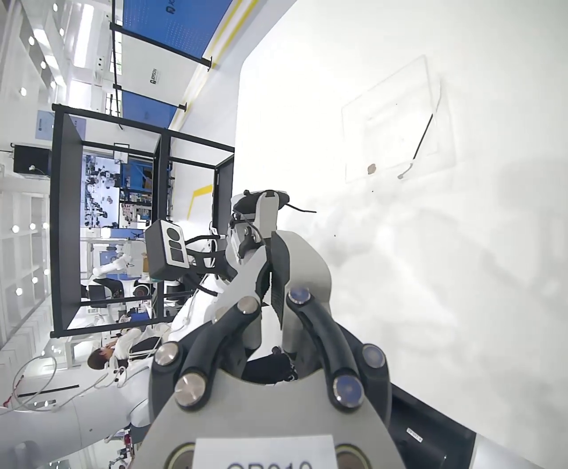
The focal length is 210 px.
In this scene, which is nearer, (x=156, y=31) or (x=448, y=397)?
(x=448, y=397)

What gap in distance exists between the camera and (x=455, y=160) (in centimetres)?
18.9

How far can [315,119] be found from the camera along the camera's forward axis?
345mm

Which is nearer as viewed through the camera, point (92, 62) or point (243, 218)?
point (243, 218)

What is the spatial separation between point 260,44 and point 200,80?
3.110m

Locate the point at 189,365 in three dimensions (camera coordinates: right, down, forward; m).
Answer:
(-0.025, 0.038, 0.064)

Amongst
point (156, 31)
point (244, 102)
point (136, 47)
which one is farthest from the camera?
point (136, 47)

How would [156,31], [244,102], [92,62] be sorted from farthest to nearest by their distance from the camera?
[92,62] → [156,31] → [244,102]

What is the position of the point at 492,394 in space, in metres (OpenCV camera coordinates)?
(0.189, 0.132, 0.163)

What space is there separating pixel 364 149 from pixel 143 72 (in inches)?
143.75

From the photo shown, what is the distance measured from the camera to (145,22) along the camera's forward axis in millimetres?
1867

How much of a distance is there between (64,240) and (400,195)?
998 millimetres

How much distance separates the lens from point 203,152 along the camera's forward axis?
286.1cm

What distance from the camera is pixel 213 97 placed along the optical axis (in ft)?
8.320

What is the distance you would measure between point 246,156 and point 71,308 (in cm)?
88.5

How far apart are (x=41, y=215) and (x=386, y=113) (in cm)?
581.4

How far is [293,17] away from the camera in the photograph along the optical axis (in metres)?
0.392

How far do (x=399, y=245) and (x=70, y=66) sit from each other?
19.971 feet

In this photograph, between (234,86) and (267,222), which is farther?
(234,86)

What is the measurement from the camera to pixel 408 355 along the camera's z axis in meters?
0.226

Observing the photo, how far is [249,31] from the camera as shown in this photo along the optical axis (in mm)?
1826

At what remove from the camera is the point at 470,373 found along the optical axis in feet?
0.587

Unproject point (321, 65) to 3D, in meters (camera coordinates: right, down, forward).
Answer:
(0.078, -0.287, 0.332)
